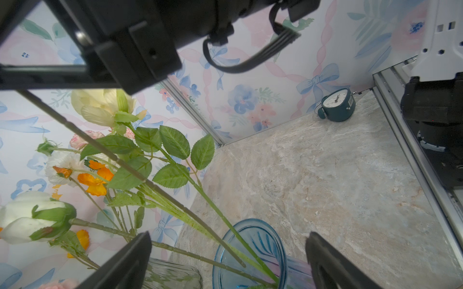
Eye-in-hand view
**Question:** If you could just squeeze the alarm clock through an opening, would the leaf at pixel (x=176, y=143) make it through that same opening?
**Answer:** Yes

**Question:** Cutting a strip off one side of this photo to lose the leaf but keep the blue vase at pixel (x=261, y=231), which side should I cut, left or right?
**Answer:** Left

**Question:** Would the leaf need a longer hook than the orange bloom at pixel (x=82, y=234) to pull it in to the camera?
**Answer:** No

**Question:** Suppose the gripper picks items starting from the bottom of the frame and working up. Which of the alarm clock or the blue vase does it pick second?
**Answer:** The alarm clock

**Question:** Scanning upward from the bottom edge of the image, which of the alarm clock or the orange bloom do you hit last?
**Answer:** The alarm clock

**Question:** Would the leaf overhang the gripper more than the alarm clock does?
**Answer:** No

